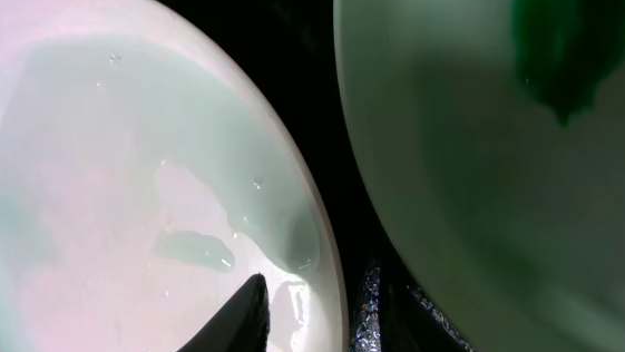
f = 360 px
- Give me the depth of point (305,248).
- 0.103 m
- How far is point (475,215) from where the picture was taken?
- 0.084 m
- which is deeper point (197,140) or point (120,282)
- Point (120,282)
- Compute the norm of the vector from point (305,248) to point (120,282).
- 0.076 m
